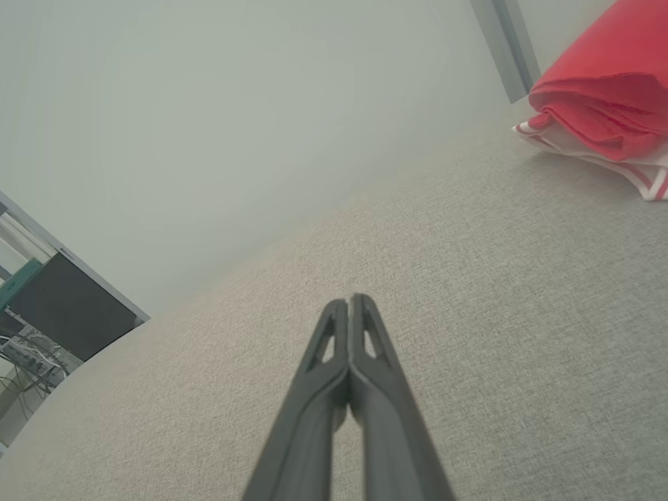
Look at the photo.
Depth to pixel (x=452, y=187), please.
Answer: Approximately 14.3 in.
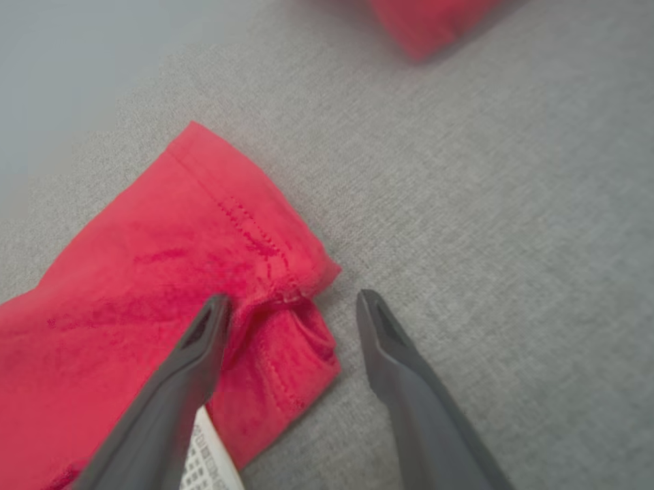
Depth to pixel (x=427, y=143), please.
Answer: Approximately 4.7 in.
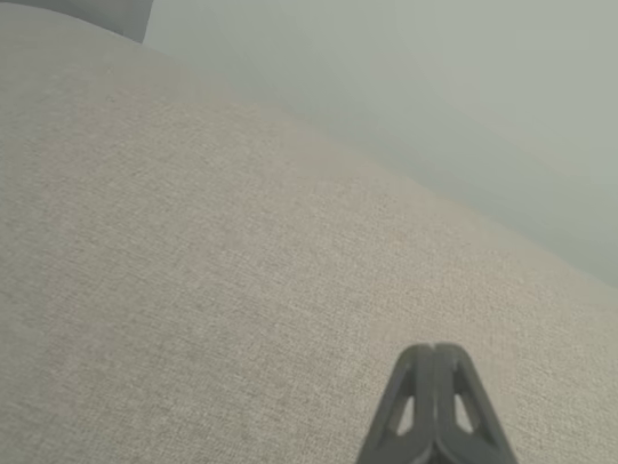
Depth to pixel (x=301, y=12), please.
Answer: Approximately 31.2 in.
